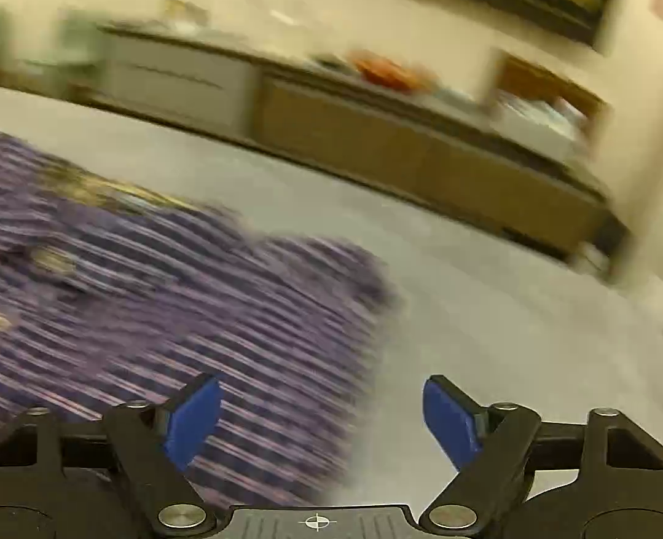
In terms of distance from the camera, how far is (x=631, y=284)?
1269 mm

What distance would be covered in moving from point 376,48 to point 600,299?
1345 mm

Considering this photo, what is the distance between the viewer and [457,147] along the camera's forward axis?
1.209m

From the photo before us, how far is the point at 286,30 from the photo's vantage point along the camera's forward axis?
1.312 m

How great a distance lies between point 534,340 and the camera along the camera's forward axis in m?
0.282

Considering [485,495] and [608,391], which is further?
[608,391]

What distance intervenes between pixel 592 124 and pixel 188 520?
1665 mm

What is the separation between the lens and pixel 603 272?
1.418 metres

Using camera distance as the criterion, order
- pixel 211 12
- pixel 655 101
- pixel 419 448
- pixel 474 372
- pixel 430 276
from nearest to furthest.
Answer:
pixel 419 448, pixel 474 372, pixel 430 276, pixel 655 101, pixel 211 12

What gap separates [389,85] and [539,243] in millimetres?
657

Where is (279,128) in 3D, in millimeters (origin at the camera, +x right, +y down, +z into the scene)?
(-153, -425, 1320)

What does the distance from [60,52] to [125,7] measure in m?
0.341

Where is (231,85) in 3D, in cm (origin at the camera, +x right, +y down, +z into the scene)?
(-30.4, -57.2, 130.9)

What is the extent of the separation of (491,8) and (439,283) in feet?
4.610

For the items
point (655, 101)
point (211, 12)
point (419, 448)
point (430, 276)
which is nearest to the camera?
point (419, 448)

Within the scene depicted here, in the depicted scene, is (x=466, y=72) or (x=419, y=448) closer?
(x=419, y=448)

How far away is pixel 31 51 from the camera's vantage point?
4.628ft

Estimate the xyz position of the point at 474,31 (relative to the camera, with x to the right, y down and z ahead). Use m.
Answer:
(0.484, -0.811, 1.346)

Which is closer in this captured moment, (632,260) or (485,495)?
(485,495)

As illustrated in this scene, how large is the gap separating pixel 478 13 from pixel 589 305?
1.340m

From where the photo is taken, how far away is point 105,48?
1341mm

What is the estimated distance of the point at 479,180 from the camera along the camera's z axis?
1231 mm

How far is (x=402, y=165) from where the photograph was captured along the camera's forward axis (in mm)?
1277
